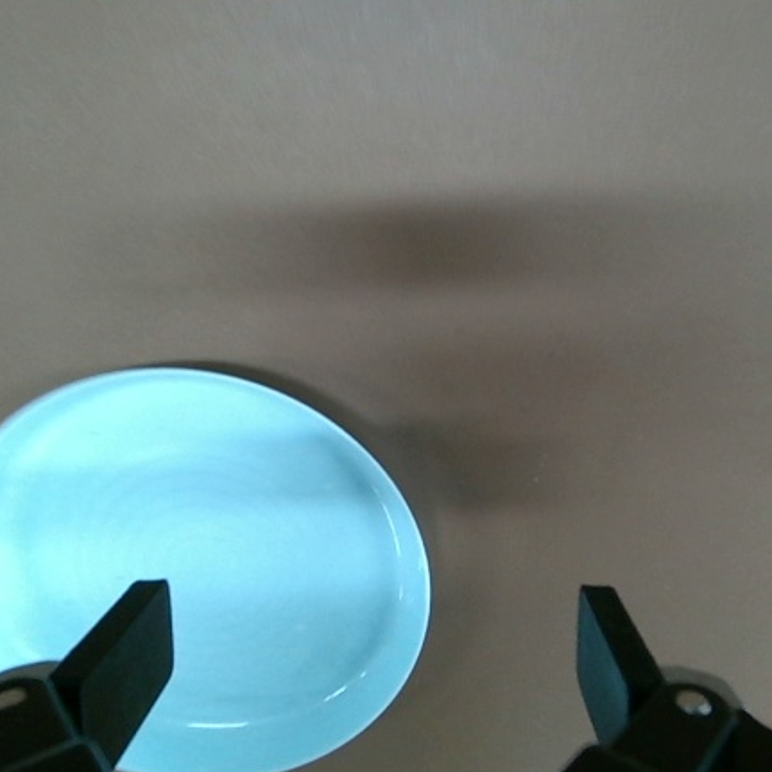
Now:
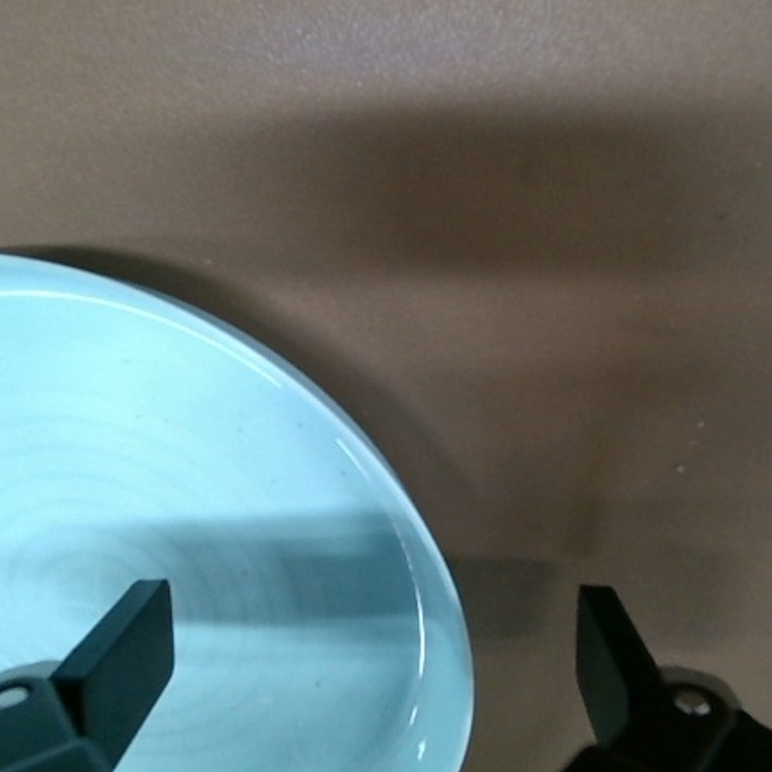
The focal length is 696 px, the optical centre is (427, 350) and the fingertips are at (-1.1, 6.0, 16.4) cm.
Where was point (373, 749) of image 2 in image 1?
[364, 655]
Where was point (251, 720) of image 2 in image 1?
[288, 641]
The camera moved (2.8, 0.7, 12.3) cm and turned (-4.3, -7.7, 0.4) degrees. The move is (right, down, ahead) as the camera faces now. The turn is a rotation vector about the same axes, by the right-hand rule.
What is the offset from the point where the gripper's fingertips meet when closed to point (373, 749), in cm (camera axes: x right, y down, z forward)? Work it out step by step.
Match in image 1: (364, 655)
Lens distortion: small
Corrected for the turn = (364, 655) rotated by (4.3, 7.7, -0.4) degrees = (460, 594)
Parallax in y = 594 - 749 = -155 px
Pixels from centre = 594 - 350 = 244 px
Depth = (focal length * move down - pixels from centre * move ahead) / parallax = (696 * 0.7 - 244 * 12.3) / (-155) = (487.2 - 3001.2) / (-155) = -2514 / (-155) = 16.2 cm
Right of the camera = (x - centre x) * depth / focal length = (373 - 427) * 16.2 / 696 = -1.3 cm
Down from the camera = (y - centre y) * depth / focal length = (749 - 350) * 16.2 / 696 = 9.3 cm
Offset = (right, down, depth) - fingertips = (-1.3, 9.3, 16.2) - (-1.1, 6.0, 16.4) = (-0.2, 3.3, -0.2) cm
Between the fingers? no
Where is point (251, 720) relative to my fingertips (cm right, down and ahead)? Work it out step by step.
Match in image 1: (288, 641)
Lens distortion: small
Corrected for the turn = (288, 641) rotated by (4.3, 7.7, -0.4) degrees = (388, 578)
Parallax in y = 578 - 720 = -142 px
Pixels from centre = 578 - 350 = 228 px
Depth = (focal length * move down - pixels from centre * move ahead) / parallax = (696 * 0.7 - 228 * 12.3) / (-142) = (487.2 - 2804.4) / (-142) = -2317.2 / (-142) = 16.3 cm
Right of the camera ≈ -4.2 cm
Down from the camera ≈ 8.8 cm
Offset = (right, down, depth) - fingertips = (-4.2, 8.8, 16.3) - (-1.1, 6.0, 16.4) = (-3.1, 2.8, -0.1) cm
Between the fingers? no
